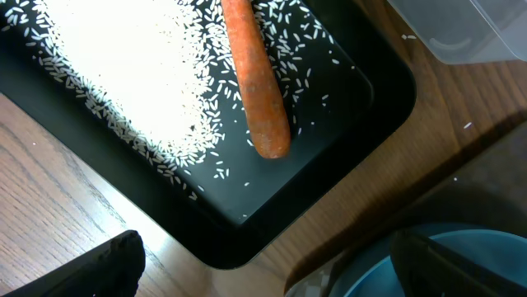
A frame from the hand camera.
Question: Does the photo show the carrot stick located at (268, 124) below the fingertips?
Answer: No.

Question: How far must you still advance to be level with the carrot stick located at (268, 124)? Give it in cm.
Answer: Roughly 10 cm.

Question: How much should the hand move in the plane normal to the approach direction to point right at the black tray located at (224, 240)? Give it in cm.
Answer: Shift 3 cm to the left and 9 cm down.

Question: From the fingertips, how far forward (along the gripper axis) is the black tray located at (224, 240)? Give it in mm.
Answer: Close to 91 mm.

